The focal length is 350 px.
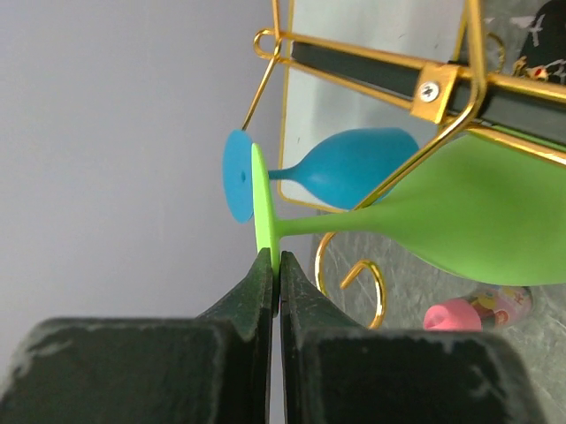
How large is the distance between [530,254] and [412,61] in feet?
0.30

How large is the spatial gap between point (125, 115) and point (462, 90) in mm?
449

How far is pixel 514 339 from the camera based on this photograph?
1.272 ft

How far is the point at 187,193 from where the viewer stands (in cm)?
55.3

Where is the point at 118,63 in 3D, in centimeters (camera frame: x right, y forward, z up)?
(-20.7, 43.6, 19.2)

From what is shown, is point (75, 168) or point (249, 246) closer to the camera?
point (75, 168)

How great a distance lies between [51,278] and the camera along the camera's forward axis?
0.50m

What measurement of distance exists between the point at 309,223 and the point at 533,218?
0.280 feet

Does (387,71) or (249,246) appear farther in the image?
(249,246)

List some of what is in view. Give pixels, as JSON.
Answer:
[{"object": "green wine glass", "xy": [478, 212]}, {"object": "blue glass", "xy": [340, 168]}]

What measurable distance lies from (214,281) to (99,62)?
39.8 centimetres

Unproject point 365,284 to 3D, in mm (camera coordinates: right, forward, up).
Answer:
(144, 599, -122)

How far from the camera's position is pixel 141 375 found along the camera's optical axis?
0.099 ft

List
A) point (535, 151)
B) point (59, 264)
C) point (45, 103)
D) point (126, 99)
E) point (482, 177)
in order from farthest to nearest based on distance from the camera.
point (59, 264) → point (126, 99) → point (45, 103) → point (482, 177) → point (535, 151)

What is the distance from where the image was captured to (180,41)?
46.0 centimetres

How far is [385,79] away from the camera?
15.0 centimetres

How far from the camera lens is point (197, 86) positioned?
19.47 inches

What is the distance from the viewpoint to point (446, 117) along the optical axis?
124mm
